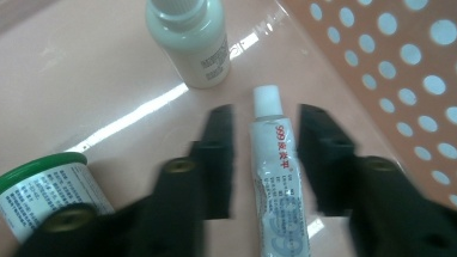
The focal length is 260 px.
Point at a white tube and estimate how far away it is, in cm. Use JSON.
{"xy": [276, 179], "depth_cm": 12.2}
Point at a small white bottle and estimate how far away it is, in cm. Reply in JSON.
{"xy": [190, 38], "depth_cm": 9.8}
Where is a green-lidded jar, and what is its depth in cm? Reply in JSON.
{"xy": [44, 184], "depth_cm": 10.6}
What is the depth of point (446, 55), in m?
0.09
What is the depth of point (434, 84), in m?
0.10
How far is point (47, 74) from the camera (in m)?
0.14
